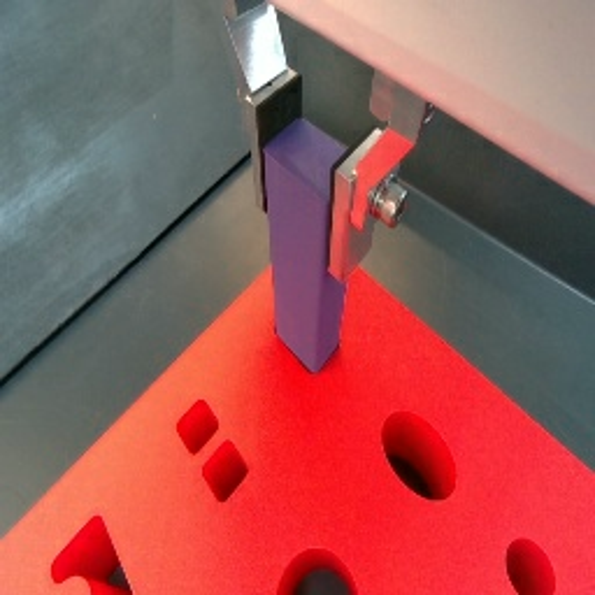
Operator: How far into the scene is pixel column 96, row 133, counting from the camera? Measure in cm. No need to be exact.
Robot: ~30 cm
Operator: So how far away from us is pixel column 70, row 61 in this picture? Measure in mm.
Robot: ~297 mm
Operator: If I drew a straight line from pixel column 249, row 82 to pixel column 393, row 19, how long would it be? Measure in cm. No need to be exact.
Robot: ~6 cm
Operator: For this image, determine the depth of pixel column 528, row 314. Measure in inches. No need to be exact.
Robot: ~10 in
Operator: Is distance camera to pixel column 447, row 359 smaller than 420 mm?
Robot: Yes
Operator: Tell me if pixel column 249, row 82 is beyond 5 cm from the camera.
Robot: Yes
